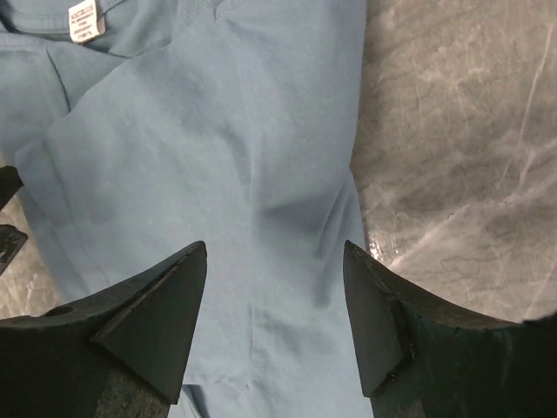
Current distance from fingertips to the blue cloth @ (200,122)?

0.09 metres

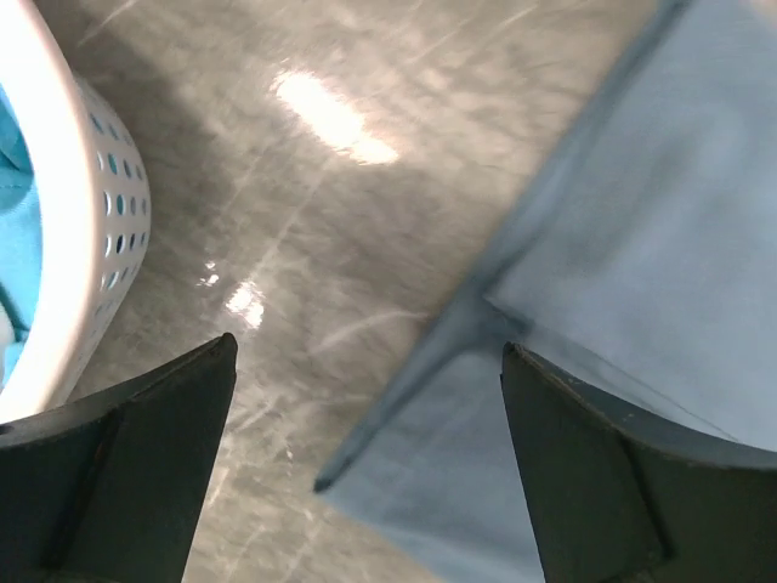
Current distance from fingertips to the blue cloth @ (20,209)?

0.11 metres

